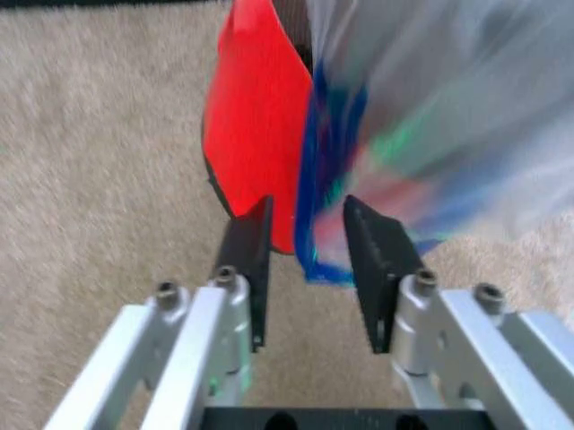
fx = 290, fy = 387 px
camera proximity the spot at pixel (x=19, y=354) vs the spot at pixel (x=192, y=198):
The spot at pixel (x=19, y=354).
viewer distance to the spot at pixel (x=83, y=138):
0.394 m.
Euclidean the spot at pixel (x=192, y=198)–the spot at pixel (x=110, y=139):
0.128 m.
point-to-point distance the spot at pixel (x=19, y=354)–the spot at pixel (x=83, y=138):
0.209 m.
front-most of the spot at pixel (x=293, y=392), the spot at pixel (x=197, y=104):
The spot at pixel (x=293, y=392).
